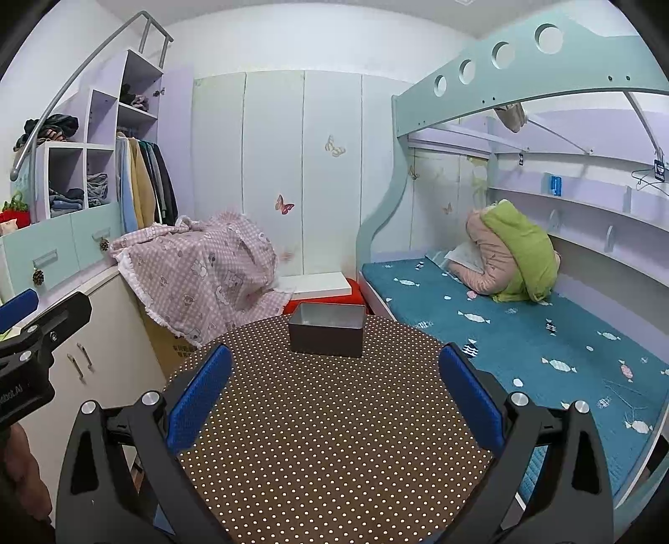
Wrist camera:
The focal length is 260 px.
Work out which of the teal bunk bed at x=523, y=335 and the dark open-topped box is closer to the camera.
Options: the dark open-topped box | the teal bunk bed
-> the dark open-topped box
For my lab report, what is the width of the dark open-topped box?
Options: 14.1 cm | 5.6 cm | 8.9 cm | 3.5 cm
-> 14.1 cm
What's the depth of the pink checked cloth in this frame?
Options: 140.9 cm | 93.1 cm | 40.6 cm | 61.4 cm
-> 93.1 cm
